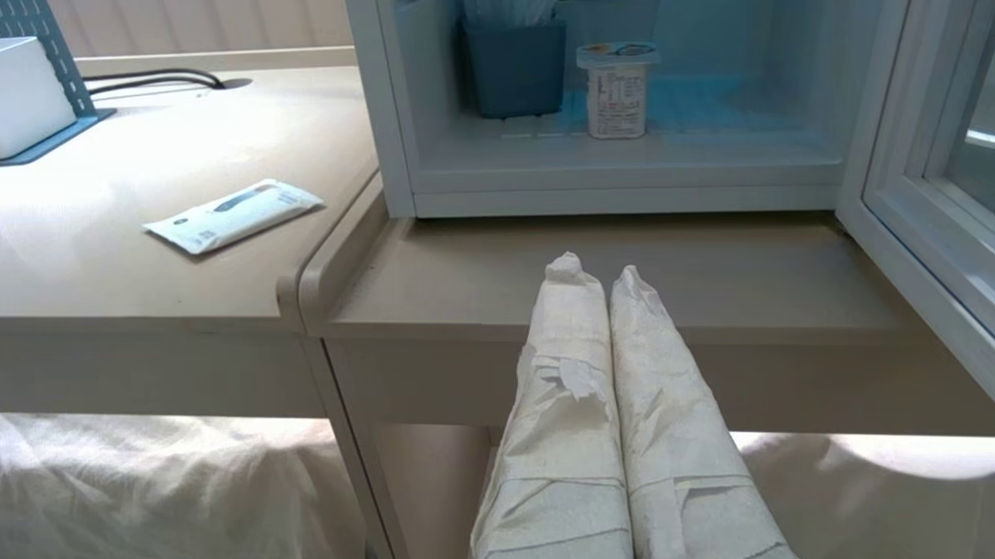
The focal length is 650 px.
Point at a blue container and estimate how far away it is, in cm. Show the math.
Pixel: (512, 54)
Endpoints: (470, 72), (563, 67)
Span in pixels = √((563 - 470)² + (72 - 67)²) = 93 px
True span ≈ 8.1 cm
Distance from the camera = focal length × true span / span in pixels = 650 × 8.1 / 93 = 56.6 cm
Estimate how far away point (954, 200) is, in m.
0.384
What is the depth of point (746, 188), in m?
0.497
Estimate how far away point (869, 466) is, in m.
0.641
